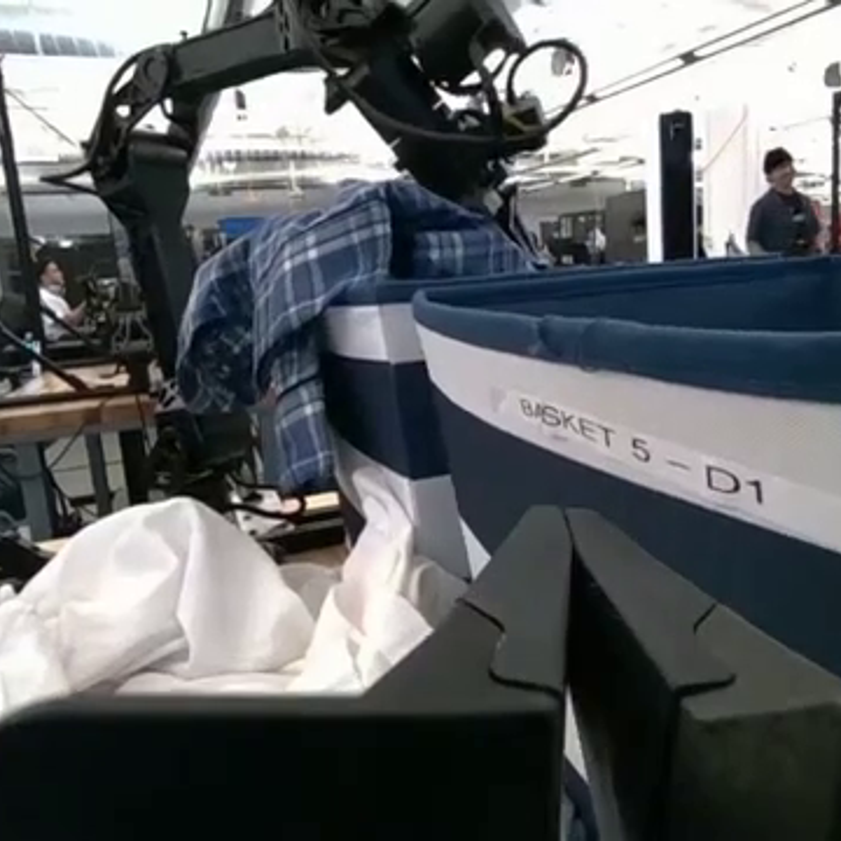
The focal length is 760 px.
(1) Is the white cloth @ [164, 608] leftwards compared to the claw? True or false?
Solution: true
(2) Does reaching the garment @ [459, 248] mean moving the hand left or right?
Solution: In this image, the garment @ [459, 248] sits on the gripper's left.
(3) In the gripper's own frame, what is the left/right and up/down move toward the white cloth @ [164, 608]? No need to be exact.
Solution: In gripper coordinates, pointing the fingers straight at the white cloth @ [164, 608] calls for a shift of 19cm to the left and 19cm down.
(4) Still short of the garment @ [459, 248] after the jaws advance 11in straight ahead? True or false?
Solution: true
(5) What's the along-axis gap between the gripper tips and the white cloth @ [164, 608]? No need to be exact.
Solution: In the gripper's forward direction, the gap from the tips to the white cloth @ [164, 608] measures 26cm.
